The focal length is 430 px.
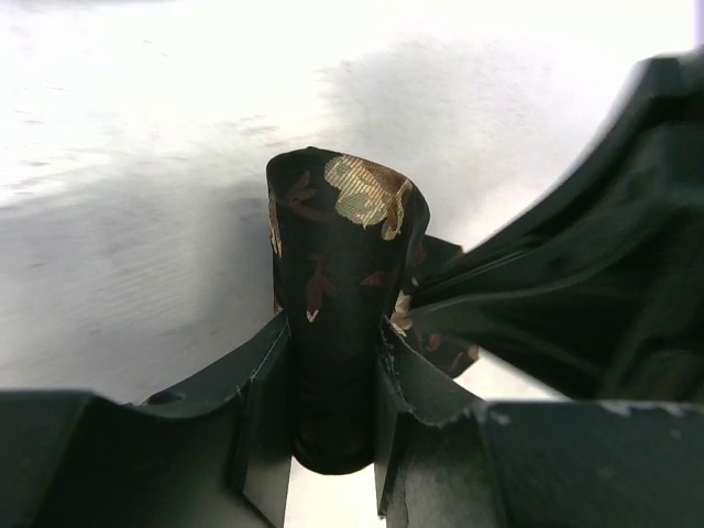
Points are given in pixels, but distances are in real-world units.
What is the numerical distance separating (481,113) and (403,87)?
6.8 centimetres

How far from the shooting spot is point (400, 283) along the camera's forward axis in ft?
0.433

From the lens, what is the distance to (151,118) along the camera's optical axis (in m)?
0.145

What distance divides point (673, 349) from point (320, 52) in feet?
0.549

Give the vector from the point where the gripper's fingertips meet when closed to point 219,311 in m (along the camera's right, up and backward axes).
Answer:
(-0.045, 0.001, -0.016)

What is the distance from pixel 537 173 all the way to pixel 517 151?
3.1 centimetres

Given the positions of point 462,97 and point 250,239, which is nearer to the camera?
point 250,239

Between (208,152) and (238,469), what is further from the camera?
(208,152)

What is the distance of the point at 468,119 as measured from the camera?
0.829 ft

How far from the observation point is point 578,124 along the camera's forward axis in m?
0.343

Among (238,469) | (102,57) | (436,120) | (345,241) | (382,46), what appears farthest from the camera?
(436,120)

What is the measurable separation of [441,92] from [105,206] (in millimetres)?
180

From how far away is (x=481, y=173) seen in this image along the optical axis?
0.871ft

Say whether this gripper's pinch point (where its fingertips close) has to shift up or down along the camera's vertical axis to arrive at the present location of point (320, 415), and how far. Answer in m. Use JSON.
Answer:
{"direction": "down", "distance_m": 0.023}

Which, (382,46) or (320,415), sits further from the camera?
(382,46)

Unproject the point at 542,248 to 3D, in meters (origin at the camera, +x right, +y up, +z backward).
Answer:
(0.057, 0.006, -0.128)

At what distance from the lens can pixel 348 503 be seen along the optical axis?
0.708 feet

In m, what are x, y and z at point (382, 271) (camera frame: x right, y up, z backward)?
(0.009, -0.001, -0.118)

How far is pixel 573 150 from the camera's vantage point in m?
0.341

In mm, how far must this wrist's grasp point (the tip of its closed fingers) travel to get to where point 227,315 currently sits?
46

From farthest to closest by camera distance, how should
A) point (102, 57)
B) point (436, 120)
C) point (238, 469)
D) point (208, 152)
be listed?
point (436, 120) → point (208, 152) → point (102, 57) → point (238, 469)

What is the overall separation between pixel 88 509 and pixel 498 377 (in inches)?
11.51

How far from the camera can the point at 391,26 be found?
0.210 m

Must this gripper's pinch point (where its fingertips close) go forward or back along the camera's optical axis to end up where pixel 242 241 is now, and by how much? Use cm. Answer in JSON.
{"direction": "forward", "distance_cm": 2.0}

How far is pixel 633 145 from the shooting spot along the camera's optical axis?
0.107 metres

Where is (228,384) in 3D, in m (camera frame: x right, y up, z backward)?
(-0.023, -0.022, -0.082)

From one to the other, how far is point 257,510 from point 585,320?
108mm
